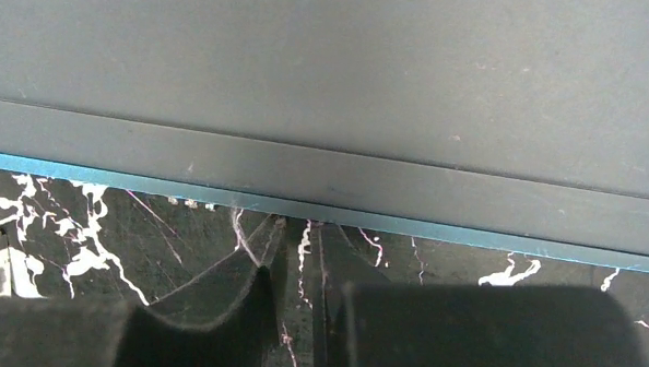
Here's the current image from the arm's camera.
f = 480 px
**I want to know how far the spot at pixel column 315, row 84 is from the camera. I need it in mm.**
around 115 mm

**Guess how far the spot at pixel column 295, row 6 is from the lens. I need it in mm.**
around 109 mm

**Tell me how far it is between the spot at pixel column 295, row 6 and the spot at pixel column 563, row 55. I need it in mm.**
around 62 mm

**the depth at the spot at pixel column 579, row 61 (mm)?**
around 107 mm

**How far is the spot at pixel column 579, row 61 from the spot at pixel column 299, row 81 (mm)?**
around 65 mm

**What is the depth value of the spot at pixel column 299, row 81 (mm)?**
around 115 mm

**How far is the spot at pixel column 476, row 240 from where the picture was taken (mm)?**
around 126 mm

